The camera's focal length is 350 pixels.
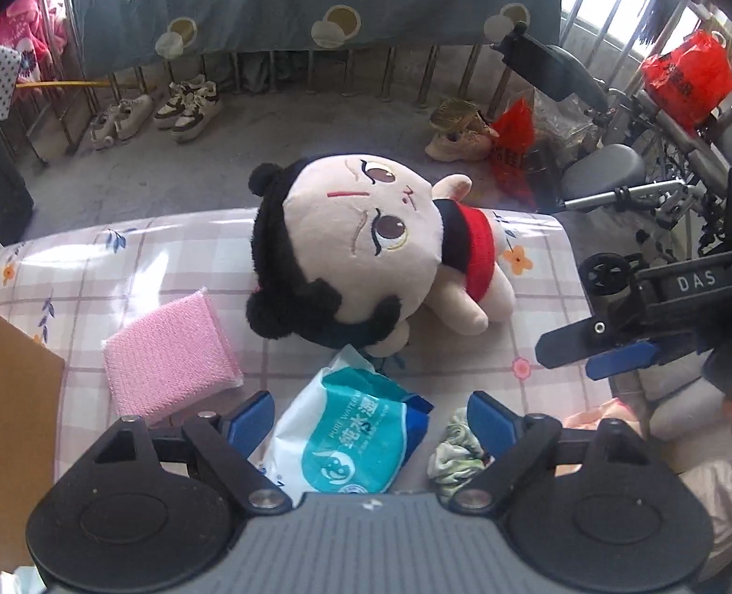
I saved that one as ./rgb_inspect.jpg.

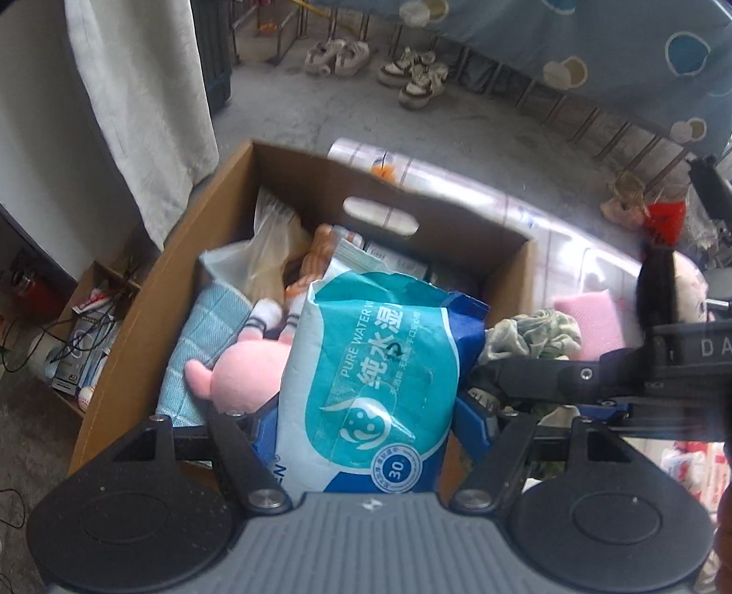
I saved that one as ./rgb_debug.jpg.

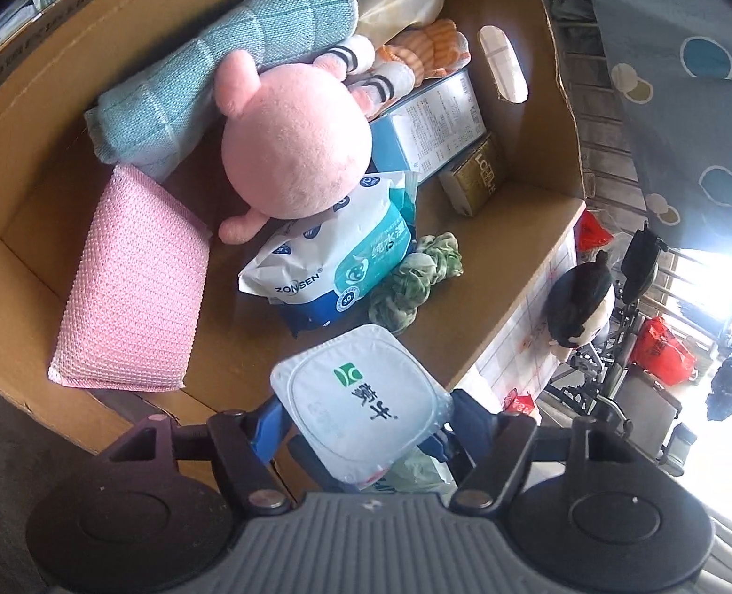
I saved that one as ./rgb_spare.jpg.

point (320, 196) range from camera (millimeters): 189
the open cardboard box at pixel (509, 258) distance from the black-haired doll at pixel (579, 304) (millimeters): 298
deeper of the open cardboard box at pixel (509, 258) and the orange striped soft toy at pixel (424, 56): open cardboard box
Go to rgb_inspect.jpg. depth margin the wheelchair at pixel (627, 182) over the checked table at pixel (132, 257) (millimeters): 250
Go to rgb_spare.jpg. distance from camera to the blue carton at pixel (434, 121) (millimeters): 273
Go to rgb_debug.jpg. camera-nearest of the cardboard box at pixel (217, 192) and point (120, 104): cardboard box at pixel (217, 192)
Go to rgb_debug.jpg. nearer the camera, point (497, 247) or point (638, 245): point (497, 247)
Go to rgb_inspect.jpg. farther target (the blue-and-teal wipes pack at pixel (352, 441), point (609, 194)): point (609, 194)
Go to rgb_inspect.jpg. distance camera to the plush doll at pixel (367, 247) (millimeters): 222
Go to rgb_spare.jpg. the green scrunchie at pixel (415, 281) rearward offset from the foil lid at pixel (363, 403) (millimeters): 139
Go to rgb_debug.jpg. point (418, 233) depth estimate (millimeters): 348
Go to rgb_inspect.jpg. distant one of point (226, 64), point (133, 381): point (226, 64)
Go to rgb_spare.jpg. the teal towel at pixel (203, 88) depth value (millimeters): 130
